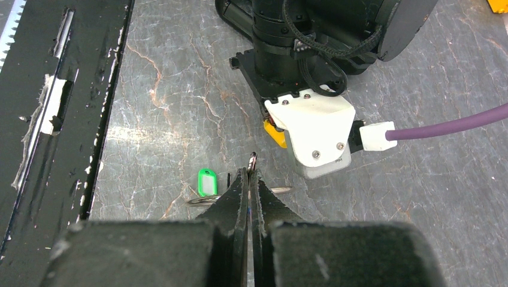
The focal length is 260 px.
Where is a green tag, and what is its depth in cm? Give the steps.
Position in the image: (206, 177)
Edge pixels: (207, 169), (207, 195)
Apparent size = 195 - 169 = 26 px
True size ≈ 3.1 cm
Distance = focal length × true size / apparent size = 260 × 3.1 / 26 = 31.0 cm
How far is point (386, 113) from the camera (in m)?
0.402
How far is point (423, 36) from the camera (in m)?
0.468
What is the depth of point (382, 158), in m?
0.377
